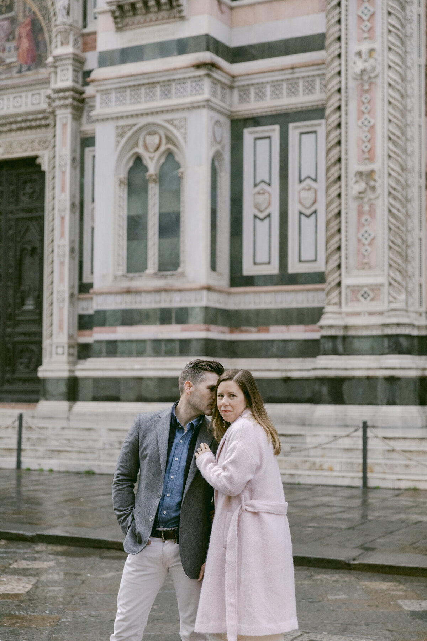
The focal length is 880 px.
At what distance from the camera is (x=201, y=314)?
14.7m

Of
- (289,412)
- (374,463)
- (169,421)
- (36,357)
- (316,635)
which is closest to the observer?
(169,421)

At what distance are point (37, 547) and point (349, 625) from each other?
3621 mm

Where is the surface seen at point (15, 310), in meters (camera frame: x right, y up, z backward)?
(-3.95, 0.20, -17.67)

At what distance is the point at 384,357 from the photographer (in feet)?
44.3

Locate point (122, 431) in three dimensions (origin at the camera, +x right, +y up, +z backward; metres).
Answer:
(-1.48, -1.81, -14.41)

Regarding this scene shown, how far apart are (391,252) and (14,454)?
7020 mm

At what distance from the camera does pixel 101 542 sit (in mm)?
8164

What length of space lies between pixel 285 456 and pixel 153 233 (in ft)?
15.7

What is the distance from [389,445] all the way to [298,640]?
24.7ft

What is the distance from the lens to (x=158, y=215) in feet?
50.8

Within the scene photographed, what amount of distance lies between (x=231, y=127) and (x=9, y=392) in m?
6.79

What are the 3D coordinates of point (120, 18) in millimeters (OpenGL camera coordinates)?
(-1665, 5381, -15742)

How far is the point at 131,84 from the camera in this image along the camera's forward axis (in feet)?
51.3

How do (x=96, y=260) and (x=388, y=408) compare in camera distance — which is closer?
(x=388, y=408)

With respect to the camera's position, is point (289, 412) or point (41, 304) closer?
point (289, 412)

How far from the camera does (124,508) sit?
4117mm

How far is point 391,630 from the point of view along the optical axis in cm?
552

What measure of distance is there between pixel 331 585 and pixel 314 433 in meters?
6.50

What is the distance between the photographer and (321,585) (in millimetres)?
6758

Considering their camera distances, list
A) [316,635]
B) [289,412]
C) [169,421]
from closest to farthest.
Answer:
[169,421]
[316,635]
[289,412]

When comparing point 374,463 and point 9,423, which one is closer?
point 374,463

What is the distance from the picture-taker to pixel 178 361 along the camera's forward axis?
14875mm
